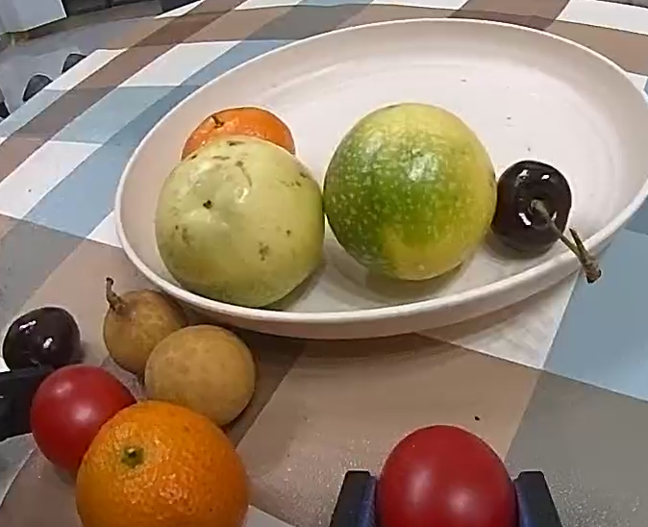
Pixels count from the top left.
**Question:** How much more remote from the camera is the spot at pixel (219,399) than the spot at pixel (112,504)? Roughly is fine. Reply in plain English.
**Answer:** Taking the spot at pixel (112,504) as the reference, the spot at pixel (219,399) is farther away by 4 cm.

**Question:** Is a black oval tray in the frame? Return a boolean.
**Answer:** False

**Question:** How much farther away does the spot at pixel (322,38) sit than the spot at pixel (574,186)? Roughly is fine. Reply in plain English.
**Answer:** Along the optical axis, the spot at pixel (322,38) is offset behind the spot at pixel (574,186) by 10 cm.

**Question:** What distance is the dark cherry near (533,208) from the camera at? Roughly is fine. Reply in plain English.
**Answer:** Relative to the camera, the dark cherry near (533,208) sits at a depth of 18 cm.

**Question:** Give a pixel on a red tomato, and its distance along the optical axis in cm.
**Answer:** (446,502), 10 cm

